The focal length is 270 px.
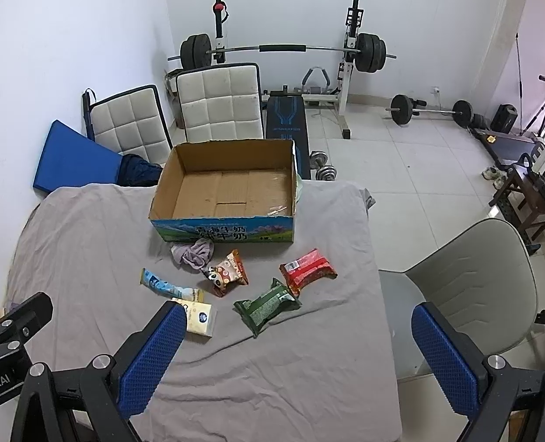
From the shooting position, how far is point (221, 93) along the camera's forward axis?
1119mm

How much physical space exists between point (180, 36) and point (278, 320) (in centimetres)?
226.3

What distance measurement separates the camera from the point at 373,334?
490 mm

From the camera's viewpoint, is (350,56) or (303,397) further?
(350,56)

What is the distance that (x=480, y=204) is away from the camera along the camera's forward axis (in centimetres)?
156.1

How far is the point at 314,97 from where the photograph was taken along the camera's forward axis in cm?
211.6

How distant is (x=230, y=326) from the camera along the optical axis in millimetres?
506

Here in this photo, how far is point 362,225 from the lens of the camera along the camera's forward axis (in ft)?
2.120

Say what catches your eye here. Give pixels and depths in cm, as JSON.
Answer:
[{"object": "red packet", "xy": [308, 268], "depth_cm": 57.2}, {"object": "yellow tissue pack", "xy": [199, 318], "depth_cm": 50.1}, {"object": "crumpled purple-grey cloth", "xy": [193, 253], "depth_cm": 59.0}, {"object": "panda snack bag", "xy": [226, 272], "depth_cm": 56.3}, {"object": "grey cloth", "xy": [96, 235], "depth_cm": 64.9}, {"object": "blue tube packet", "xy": [169, 286], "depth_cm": 55.5}]

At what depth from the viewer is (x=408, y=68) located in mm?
1926

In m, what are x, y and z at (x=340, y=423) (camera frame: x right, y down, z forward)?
(0.116, 0.374, 0.381)

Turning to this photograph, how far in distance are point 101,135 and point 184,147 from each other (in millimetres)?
728

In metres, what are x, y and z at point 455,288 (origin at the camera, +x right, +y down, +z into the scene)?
(0.545, 0.202, 0.652)

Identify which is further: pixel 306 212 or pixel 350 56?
pixel 350 56

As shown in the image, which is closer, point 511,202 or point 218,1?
point 218,1

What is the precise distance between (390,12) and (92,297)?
8.204ft

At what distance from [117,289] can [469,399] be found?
67.5 centimetres

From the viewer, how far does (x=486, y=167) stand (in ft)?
5.897
